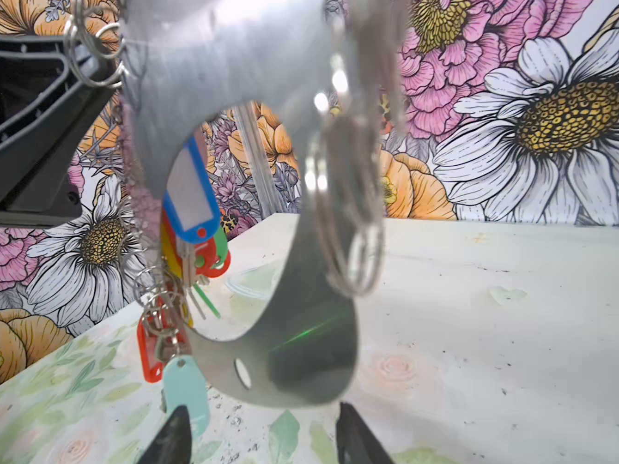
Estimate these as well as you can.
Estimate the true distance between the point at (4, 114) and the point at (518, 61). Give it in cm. Roughly 56.6 centimetres.
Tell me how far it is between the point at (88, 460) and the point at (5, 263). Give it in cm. Roughly 41.8 centimetres.
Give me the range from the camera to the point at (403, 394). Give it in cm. Roughly 30.1 centimetres.
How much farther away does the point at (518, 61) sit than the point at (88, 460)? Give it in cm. Roughly 18.1 centimetres.
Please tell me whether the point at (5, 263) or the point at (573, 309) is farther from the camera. The point at (5, 263).
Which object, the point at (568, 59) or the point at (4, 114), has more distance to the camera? The point at (568, 59).
